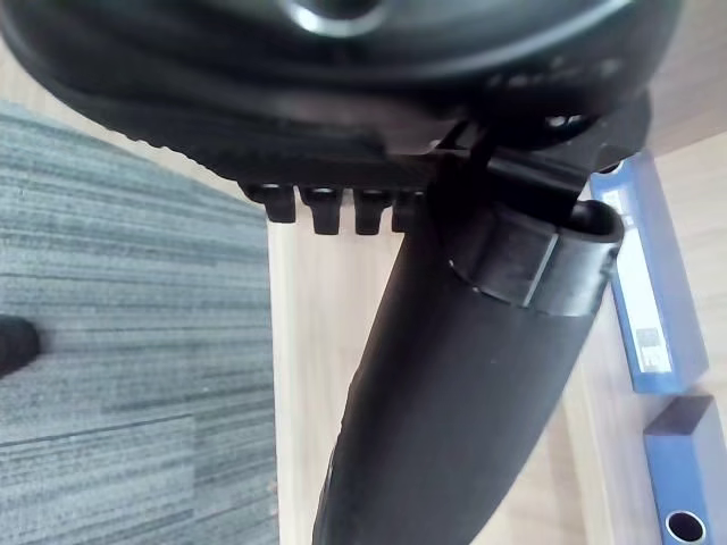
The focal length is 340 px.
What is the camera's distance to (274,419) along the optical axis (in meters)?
0.561

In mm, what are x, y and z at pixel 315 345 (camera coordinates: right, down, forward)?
(-103, 95, 572)

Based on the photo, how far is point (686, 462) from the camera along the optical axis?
287 millimetres

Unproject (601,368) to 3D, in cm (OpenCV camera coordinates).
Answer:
(17.8, 6.3, 26.9)

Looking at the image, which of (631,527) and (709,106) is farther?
(709,106)

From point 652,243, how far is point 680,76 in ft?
0.588

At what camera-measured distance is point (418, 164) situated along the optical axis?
0.061 meters

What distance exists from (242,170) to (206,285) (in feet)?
1.721

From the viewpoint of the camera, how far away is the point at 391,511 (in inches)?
2.38

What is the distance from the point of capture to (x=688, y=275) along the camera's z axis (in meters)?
0.459

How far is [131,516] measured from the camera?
42.0cm

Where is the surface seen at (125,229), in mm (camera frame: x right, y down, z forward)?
(-353, -84, 481)

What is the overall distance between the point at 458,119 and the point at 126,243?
0.563 m

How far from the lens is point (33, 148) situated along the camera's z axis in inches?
16.93

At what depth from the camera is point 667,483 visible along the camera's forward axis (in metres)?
0.295

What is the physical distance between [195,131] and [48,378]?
1.684ft

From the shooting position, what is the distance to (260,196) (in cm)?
12.4

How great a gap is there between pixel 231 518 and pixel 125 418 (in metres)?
0.208

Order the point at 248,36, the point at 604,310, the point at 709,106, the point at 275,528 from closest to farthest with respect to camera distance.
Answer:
the point at 248,36
the point at 604,310
the point at 709,106
the point at 275,528

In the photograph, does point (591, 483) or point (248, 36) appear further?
point (591, 483)

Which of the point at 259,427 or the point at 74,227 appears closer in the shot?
the point at 74,227

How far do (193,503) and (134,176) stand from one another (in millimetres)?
474

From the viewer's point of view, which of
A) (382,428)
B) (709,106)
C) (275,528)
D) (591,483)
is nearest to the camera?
(382,428)
